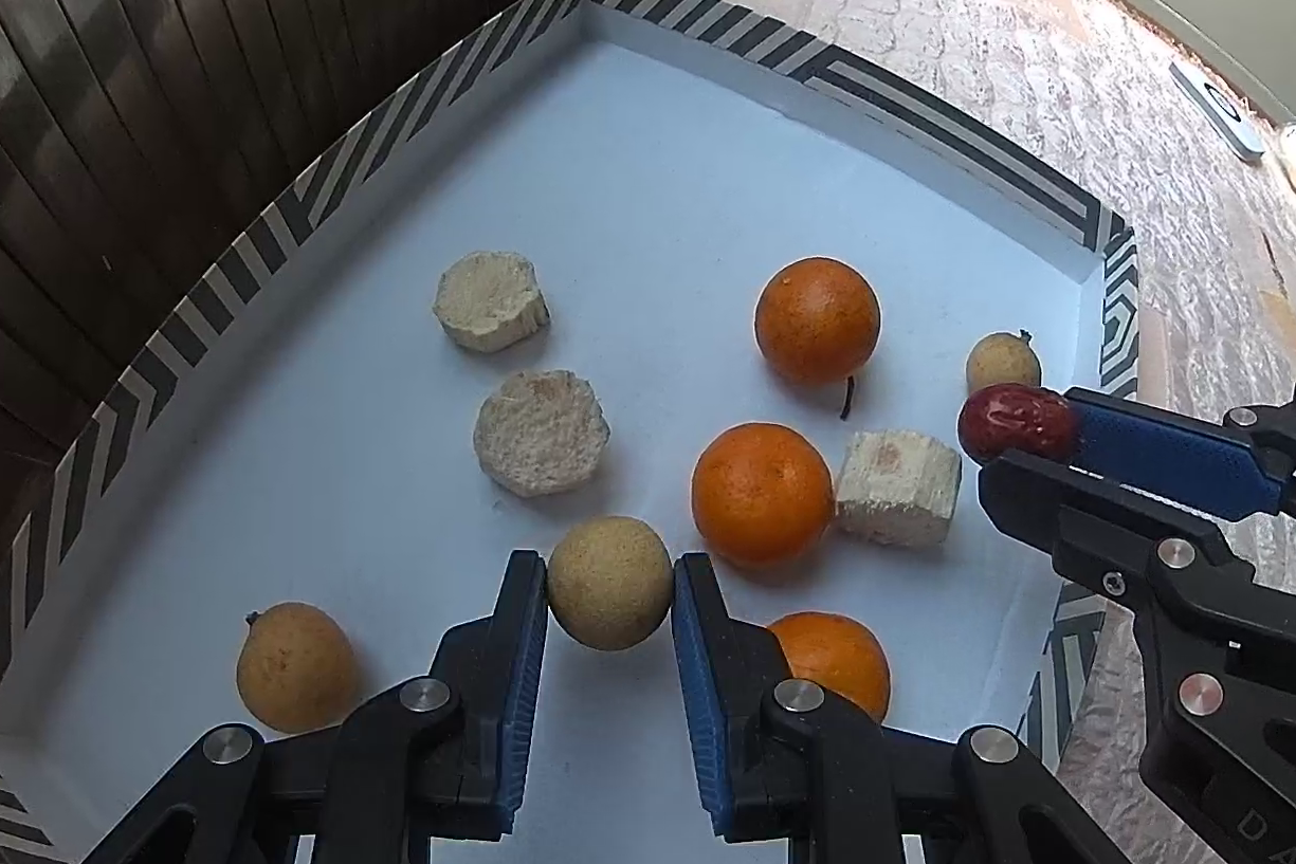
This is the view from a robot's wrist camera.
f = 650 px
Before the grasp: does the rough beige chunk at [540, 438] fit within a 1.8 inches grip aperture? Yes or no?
Yes

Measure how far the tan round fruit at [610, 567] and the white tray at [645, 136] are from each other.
Somewhere around 6 inches.

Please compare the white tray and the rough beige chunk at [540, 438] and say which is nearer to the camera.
The nearer one is the rough beige chunk.

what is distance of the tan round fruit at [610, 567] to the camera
4 inches, roughly.

